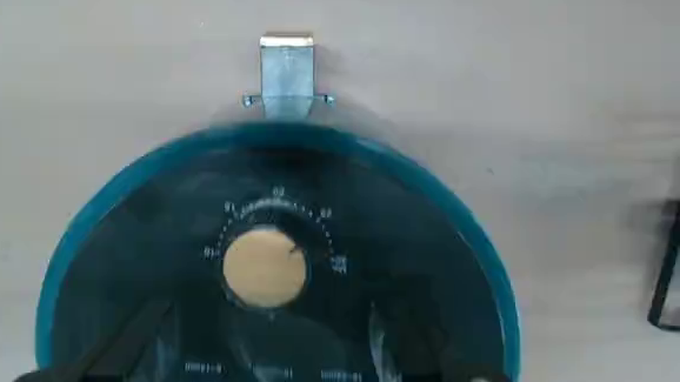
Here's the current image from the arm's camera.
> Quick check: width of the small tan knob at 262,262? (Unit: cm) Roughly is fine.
About 3 centimetres.
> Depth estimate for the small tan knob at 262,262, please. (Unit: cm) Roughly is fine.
It's roughly 16 centimetres from the lens.
